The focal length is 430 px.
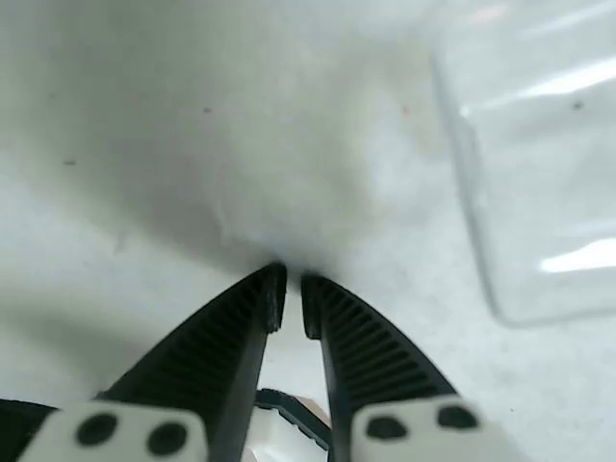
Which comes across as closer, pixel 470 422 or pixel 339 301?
pixel 470 422

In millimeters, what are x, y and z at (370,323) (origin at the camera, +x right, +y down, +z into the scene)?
(13, 23, 106)

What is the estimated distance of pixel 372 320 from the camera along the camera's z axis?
4.20 inches

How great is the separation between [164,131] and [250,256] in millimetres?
46

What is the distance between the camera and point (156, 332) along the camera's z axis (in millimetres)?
171

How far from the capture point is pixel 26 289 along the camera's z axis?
0.163 metres

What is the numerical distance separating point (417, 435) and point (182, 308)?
0.107 m

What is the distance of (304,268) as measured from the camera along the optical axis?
0.136 metres

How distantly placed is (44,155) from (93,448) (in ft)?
0.274

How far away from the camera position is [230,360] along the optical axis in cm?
9.6

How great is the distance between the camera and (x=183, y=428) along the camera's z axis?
0.074 metres

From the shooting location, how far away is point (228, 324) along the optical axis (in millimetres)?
106

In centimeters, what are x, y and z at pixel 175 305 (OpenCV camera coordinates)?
(-5.1, 2.7, 15.8)

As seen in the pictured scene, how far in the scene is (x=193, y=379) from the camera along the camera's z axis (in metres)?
0.090

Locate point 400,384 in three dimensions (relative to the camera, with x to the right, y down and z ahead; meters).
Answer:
(0.017, 0.031, 0.089)

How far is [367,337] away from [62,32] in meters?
0.096

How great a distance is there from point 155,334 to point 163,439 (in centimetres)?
10.8

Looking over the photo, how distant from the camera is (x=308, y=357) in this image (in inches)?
6.51

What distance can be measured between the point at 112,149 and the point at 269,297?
5.7 centimetres

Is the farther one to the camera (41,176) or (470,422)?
(41,176)

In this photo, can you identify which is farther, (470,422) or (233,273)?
(233,273)
